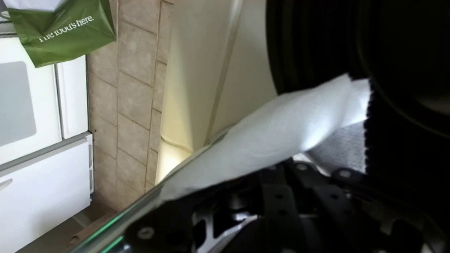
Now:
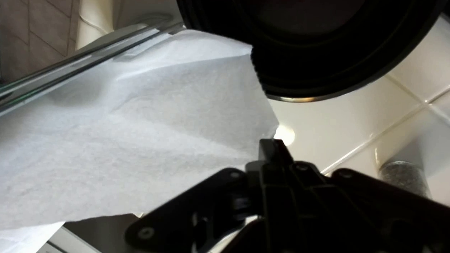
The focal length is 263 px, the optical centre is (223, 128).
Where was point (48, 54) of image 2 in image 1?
[131, 165]
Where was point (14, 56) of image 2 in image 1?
[104, 170]
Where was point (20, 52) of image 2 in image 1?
[109, 166]
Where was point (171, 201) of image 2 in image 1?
on the gripper
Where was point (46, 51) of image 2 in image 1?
[129, 162]
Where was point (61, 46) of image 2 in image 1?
[142, 156]
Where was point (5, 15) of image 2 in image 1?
[99, 137]
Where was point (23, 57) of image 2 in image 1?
[112, 171]
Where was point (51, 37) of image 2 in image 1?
[134, 149]
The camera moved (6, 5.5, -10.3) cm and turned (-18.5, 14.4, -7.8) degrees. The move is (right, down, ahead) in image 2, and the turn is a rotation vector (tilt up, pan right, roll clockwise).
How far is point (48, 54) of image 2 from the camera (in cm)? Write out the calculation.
Same point in image 1: (131, 165)
Lens distortion: small
With the camera's turn undone = (131, 165) rotated by (18.5, -14.4, 7.8) degrees = (46, 58)
Disparity in y = 58 − 54 = 4 px, too small to triangulate
Depth ≈ 181.8 cm
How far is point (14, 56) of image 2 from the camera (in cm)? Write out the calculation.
Same point in image 1: (104, 170)
Lens distortion: small
With the camera's turn undone = (104, 170) rotated by (18.5, -14.4, 7.8) degrees = (10, 59)
Disparity in x = 10 − 14 = -4 px, too small to triangulate
Depth ≈ 197.0 cm
